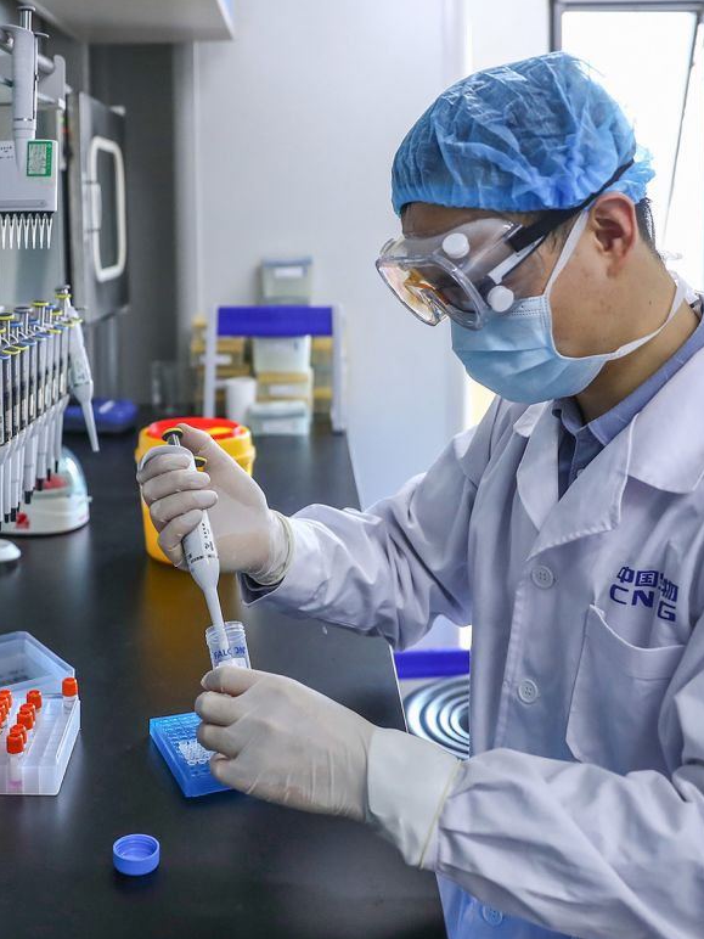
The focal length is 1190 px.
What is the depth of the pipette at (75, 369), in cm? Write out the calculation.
Endpoints: (69, 293), (91, 449)
Real size ≈ 24.7 cm
Size in the image = √((91 - 69)² + (449 - 293)²) = 158 px
Distance = focal length × real size / size in the image = 1190 × 24.7 / 158 = 186.0 cm
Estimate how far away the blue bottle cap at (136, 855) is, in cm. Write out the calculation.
Endpoints: (112, 855), (160, 855)
Real size ≈ 4.8 cm
Size in the image = 160 - 112 = 48 px
Distance = focal length × real size / size in the image = 1190 × 4.8 / 48 = 119.0 cm
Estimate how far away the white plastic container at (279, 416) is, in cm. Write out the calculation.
Endpoints: (246, 418), (312, 418)
Real size ≈ 18.8 cm
Size in the image = 312 - 246 = 66 px
Distance = focal length × real size / size in the image = 1190 × 18.8 / 66 = 339.0 cm
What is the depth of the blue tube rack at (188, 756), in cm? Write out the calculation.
Endpoints: (168, 715), (201, 798)
Real size ≈ 10.4 cm
Size in the image = √((201 - 168)² + (798 - 715)²) = 89 px
Distance = focal length × real size / size in the image = 1190 × 10.4 / 89 = 139.1 cm
